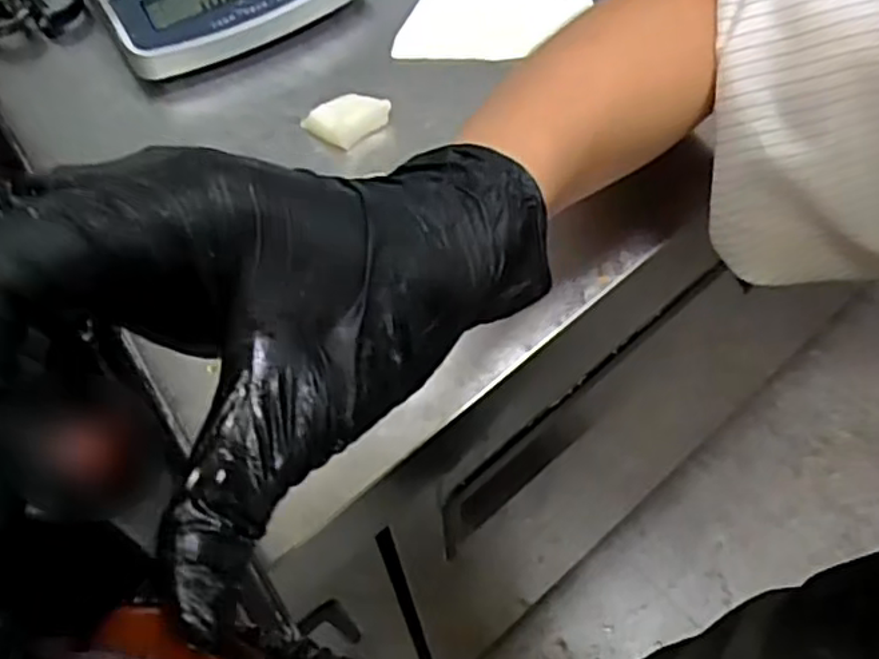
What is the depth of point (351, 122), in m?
0.426
